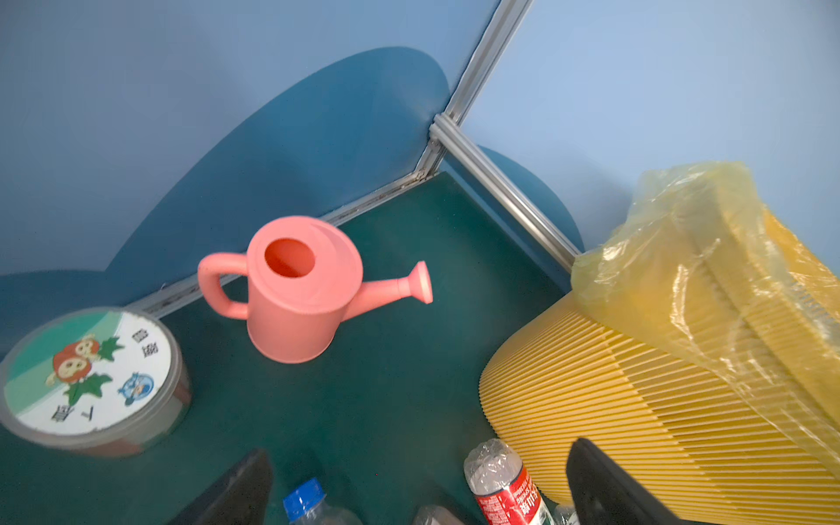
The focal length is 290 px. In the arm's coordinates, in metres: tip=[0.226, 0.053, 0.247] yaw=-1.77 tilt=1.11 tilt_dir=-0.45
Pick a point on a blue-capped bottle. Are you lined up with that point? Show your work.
Blue-capped bottle: at (304, 502)
Going straight down, the gripper lands at: (301, 485)
Offset right in the image ≈ 0.003 m
Offset up in the image ≈ -0.011 m
Image right, in the arm's axes = (cos(yaw), sin(yaw)) = (cos(-1.77), sin(-1.77)) = (-0.198, -0.980)
Image up, in the arm's axes = (-sin(yaw), cos(yaw)) = (0.980, -0.198)
Move = offset right × image right + offset up × image up = 0.003 × (-0.198, -0.980) + (-0.011) × (0.980, -0.198) = (-0.011, -0.001) m
Target = tip + move = (0.226, 0.053) + (-0.011, -0.001) = (0.215, 0.052) m
Distance to move = √((-0.011)² + (-0.001)²) = 0.011 m
Lined up (within 0.02 m)? 0.011 < 0.02, so yes
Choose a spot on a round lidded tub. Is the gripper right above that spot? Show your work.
Round lidded tub: at (91, 377)
Going straight down, the gripper lands at: (301, 485)
Offset right in the image ≈ -0.143 m
Offset up in the image ≈ 0.051 m
Image right, in the arm's axes = (cos(yaw), sin(yaw)) = (cos(-1.77), sin(-1.77)) = (-0.198, -0.980)
Image up, in the arm's axes = (-sin(yaw), cos(yaw)) = (0.980, -0.198)
Move = offset right × image right + offset up × image up = -0.143 × (-0.198, -0.980) + 0.051 × (0.980, -0.198) = (0.078, 0.130) m
Target = tip + move = (0.226, 0.053) + (0.078, 0.130) = (0.304, 0.183) m
Distance to move = √(0.078² + 0.130²) = 0.152 m
Lined up (within 0.02 m)? 0.152 ≥ 0.02, so no
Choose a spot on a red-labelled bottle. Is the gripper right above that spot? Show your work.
Red-labelled bottle: at (502, 486)
Going straight down, the gripper lands at: (301, 485)
Offset right in the image ≈ 0.183 m
Offset up in the image ≈ -0.001 m
Image right, in the arm's axes = (cos(yaw), sin(yaw)) = (cos(-1.77), sin(-1.77)) = (-0.198, -0.980)
Image up, in the arm's axes = (-sin(yaw), cos(yaw)) = (0.980, -0.198)
Move = offset right × image right + offset up × image up = 0.183 × (-0.198, -0.980) + (-0.001) × (0.980, -0.198) = (-0.037, -0.179) m
Target = tip + move = (0.226, 0.053) + (-0.037, -0.179) = (0.189, -0.126) m
Distance to move = √((-0.037)² + (-0.179)²) = 0.183 m
Lined up (within 0.02 m)? 0.183 ≥ 0.02, so no
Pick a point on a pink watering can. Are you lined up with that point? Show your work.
Pink watering can: at (295, 291)
Going straight down, the gripper lands at: (301, 485)
Offset right in the image ≈ -0.041 m
Offset up in the image ≈ 0.117 m
Image right, in the arm's axes = (cos(yaw), sin(yaw)) = (cos(-1.77), sin(-1.77)) = (-0.198, -0.980)
Image up, in the arm's axes = (-sin(yaw), cos(yaw)) = (0.980, -0.198)
Move = offset right × image right + offset up × image up = -0.041 × (-0.198, -0.980) + 0.117 × (0.980, -0.198) = (0.123, 0.017) m
Target = tip + move = (0.226, 0.053) + (0.123, 0.017) = (0.349, 0.070) m
Distance to move = √(0.123² + 0.017²) = 0.124 m
Lined up (within 0.02 m)? 0.124 ≥ 0.02, so no
